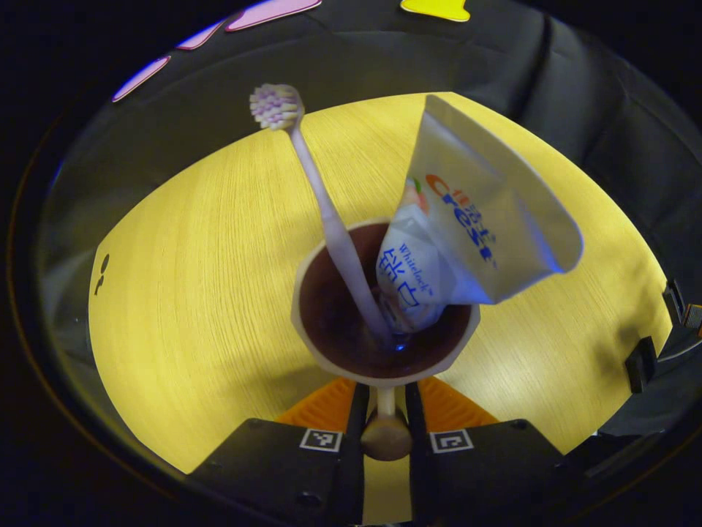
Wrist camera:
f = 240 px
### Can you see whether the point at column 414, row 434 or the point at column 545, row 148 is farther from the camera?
the point at column 545, row 148

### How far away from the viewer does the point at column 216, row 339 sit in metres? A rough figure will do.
I'd say 0.22m.

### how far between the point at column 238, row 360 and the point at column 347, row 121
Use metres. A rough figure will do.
Around 0.43m, point to point.

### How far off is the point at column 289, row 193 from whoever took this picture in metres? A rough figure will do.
I'd say 0.28m.

